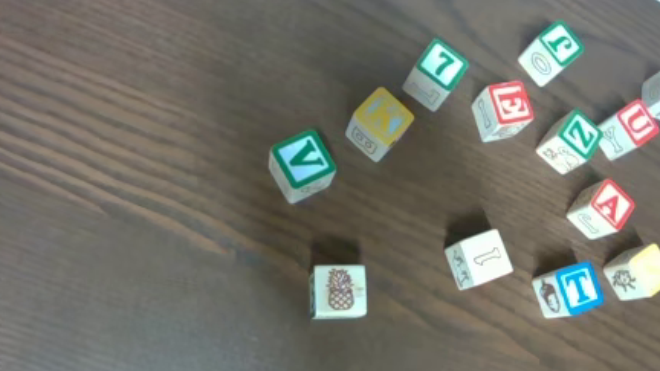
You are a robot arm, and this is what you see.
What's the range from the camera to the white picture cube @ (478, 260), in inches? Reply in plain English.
The camera is separated from the white picture cube @ (478, 260) by 12.5 in.
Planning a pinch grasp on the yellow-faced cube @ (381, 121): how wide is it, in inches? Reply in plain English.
The true width of the yellow-faced cube @ (381, 121) is 1.6 in.
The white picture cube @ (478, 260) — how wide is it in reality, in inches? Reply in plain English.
A grasp on the white picture cube @ (478, 260) requires a jaw opening of about 1.5 in.
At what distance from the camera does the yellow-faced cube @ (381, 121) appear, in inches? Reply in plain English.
The range from the camera to the yellow-faced cube @ (381, 121) is 12.5 in.
